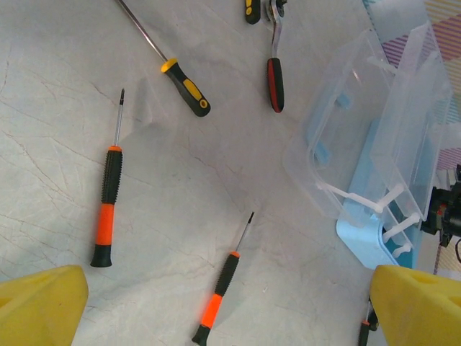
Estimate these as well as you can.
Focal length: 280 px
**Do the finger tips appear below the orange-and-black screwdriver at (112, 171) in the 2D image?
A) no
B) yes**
B

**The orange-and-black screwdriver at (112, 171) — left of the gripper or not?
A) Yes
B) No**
A

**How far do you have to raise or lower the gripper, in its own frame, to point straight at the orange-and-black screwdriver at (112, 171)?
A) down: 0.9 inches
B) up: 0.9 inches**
A

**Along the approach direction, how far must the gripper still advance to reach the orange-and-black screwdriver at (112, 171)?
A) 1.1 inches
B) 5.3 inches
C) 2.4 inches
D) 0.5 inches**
B

